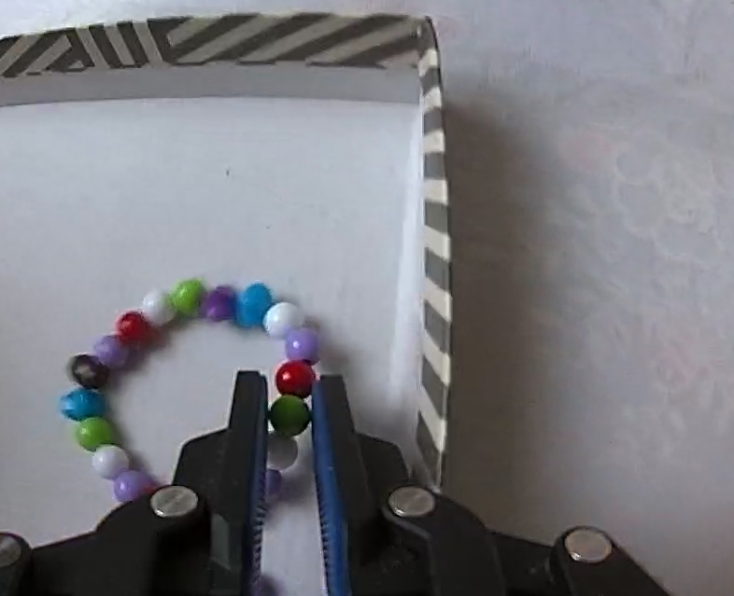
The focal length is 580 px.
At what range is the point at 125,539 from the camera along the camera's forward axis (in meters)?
0.065

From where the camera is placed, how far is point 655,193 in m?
0.158

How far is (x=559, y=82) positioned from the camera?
16.3 cm

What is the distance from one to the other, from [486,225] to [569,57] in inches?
2.43

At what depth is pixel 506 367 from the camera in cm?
14.7

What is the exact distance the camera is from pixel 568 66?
16.1 cm

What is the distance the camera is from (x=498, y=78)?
0.165 m

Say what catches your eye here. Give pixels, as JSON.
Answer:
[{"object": "multicoloured bead bracelet", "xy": [157, 341]}]

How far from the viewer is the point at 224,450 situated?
8.9 cm

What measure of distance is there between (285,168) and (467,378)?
7.9 centimetres

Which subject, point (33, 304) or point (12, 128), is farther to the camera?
point (12, 128)

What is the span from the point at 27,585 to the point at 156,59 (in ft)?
0.498

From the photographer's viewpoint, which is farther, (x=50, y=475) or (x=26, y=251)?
(x=26, y=251)

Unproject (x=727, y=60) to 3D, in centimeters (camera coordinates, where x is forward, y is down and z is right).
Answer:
(15.5, -7.5, 12.7)

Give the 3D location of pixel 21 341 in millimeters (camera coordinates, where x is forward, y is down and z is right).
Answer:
(148, 15, -102)

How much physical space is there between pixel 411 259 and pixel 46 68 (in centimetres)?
13.6

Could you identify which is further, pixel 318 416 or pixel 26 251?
pixel 26 251

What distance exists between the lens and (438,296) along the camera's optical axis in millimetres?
119
